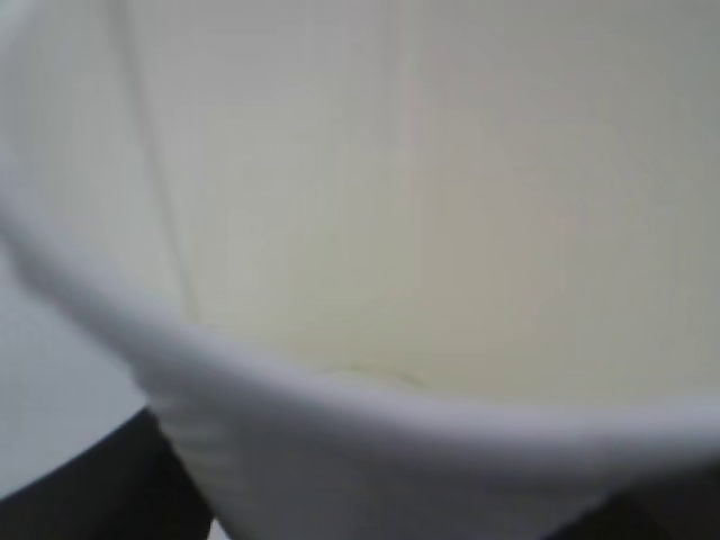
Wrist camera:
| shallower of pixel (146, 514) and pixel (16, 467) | Pixel (146, 514). |
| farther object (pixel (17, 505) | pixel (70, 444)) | Pixel (70, 444). |
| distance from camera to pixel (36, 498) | 7 centimetres. |
